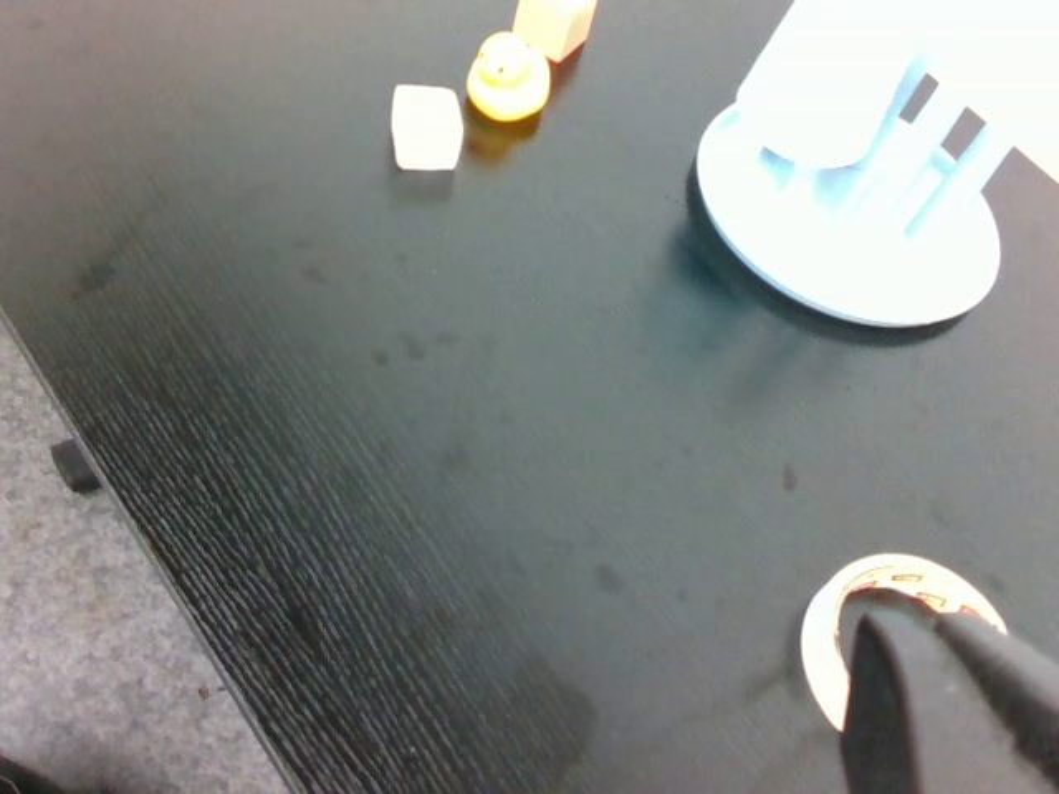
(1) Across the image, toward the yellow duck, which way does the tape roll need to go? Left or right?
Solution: Left.
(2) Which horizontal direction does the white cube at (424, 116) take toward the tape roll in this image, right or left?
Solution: Right.
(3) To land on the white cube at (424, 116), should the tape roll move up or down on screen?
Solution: Up.
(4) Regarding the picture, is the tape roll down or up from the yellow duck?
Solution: Down.
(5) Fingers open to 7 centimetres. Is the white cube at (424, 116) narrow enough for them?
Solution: Yep.
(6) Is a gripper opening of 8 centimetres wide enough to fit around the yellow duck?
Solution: Yep.
